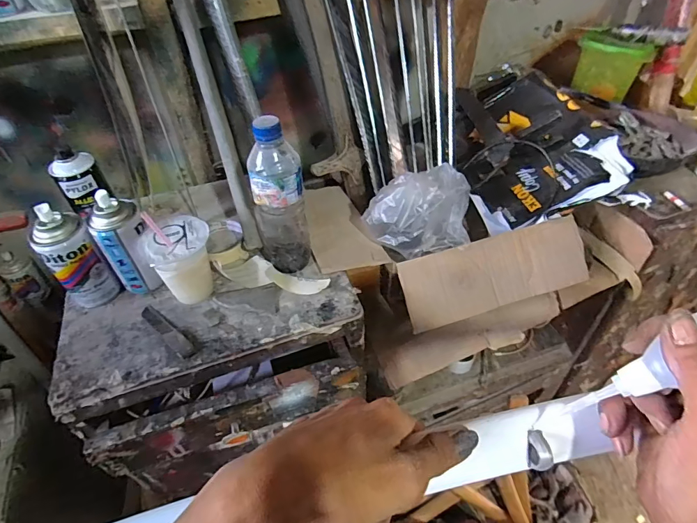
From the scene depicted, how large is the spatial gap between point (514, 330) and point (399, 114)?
0.41 metres

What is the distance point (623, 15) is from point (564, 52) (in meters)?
0.14

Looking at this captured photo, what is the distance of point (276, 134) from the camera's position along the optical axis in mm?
478

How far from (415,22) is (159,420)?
2.271ft

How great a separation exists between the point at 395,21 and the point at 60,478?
118.2 centimetres

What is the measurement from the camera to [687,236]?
2.351 feet

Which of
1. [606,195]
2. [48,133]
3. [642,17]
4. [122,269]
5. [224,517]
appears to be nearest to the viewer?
[224,517]

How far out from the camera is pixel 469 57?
0.87m

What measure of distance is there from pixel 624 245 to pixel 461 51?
496 millimetres

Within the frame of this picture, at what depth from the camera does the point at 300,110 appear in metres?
0.88

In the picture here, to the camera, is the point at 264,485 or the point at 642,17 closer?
the point at 264,485

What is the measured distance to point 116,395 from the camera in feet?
1.63

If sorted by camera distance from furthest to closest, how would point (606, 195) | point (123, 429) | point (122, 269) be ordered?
point (606, 195) > point (122, 269) > point (123, 429)

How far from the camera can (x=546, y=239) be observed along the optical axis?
682 millimetres

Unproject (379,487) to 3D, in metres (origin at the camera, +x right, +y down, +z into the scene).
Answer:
(0.015, 0.107, 0.195)

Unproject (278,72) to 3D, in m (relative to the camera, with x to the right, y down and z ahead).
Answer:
(-0.143, -0.382, 0.827)

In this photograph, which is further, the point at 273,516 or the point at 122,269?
the point at 122,269

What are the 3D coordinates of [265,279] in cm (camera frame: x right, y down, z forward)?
(-12.2, 2.6, 60.3)

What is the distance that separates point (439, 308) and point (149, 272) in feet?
1.41

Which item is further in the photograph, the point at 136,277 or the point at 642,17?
the point at 642,17

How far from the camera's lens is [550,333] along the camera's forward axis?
0.96 metres

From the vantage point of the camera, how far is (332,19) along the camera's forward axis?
0.65 m

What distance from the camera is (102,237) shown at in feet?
1.71
